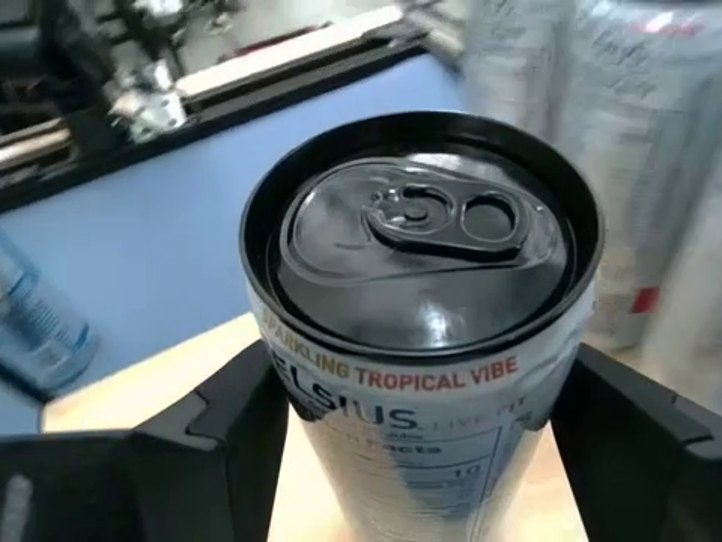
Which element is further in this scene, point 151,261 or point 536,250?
point 151,261

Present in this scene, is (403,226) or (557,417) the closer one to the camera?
(403,226)

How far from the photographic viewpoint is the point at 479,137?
81mm

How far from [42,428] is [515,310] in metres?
0.272

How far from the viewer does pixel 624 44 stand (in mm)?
134

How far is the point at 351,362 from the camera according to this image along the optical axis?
6.0 centimetres

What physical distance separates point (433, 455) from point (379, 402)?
0.63 inches

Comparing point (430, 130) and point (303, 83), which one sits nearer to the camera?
point (430, 130)

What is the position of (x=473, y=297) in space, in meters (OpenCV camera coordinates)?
(0.015, 0.003, 0.064)

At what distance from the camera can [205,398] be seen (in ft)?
0.241

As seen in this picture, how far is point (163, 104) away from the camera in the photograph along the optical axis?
53.4 cm

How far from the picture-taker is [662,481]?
0.220 feet

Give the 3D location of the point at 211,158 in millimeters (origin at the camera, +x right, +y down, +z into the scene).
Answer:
(-147, -110, 484)

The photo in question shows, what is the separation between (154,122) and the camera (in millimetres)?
511

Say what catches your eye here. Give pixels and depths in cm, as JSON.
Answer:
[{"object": "canned beverage", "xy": [424, 325], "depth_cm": 6.2}]

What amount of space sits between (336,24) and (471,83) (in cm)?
52.2

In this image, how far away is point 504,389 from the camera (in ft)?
0.208

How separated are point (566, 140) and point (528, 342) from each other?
138mm
